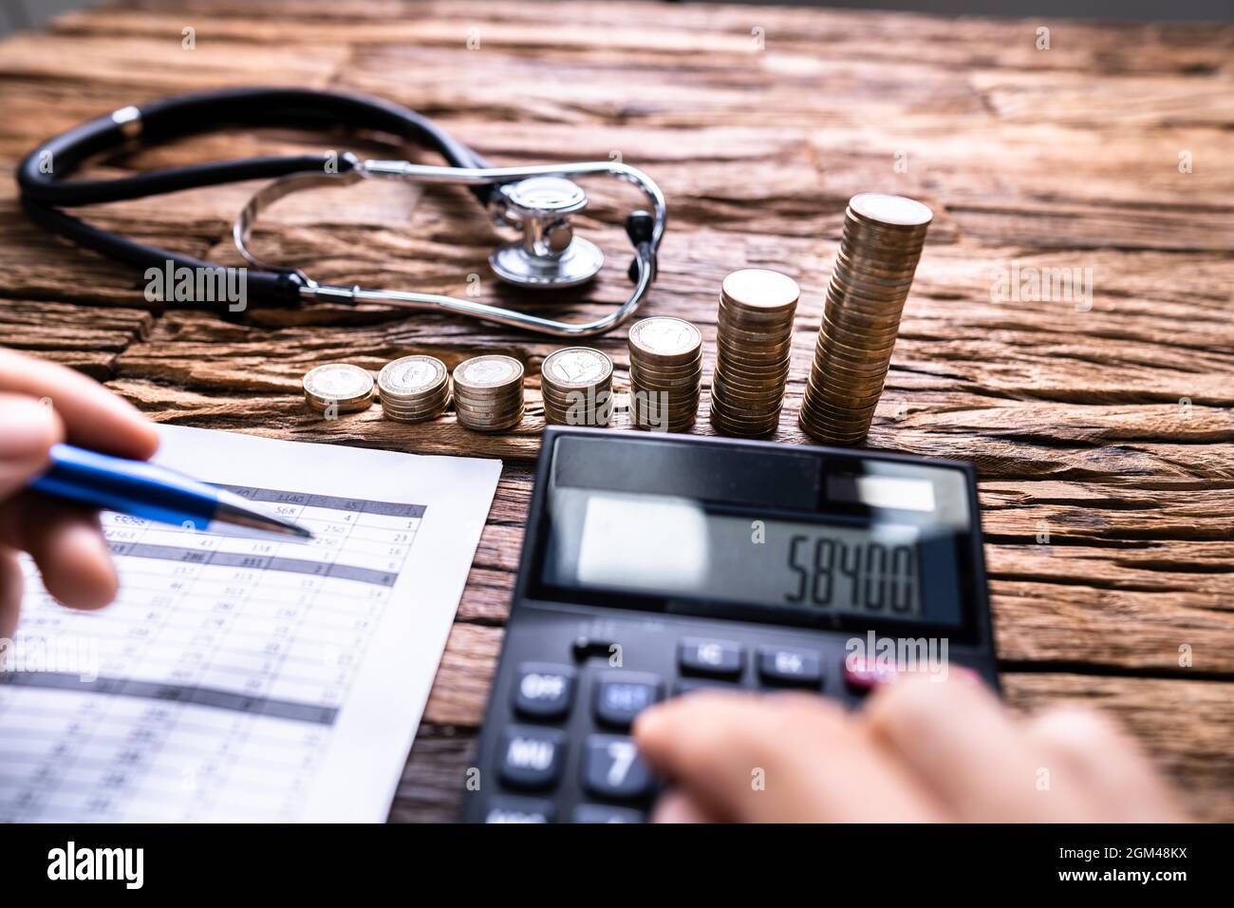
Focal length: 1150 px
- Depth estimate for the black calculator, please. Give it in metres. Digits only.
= 0.301
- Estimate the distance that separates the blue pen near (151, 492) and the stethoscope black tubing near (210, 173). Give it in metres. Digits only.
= 0.191
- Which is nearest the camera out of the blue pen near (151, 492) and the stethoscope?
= blue pen
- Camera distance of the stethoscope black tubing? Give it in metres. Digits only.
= 0.446
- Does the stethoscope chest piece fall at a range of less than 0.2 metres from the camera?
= no
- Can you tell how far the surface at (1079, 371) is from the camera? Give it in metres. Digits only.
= 0.392
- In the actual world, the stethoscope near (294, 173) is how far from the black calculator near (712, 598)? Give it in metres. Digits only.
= 0.259
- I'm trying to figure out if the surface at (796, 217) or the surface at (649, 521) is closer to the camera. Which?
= surface at (649, 521)
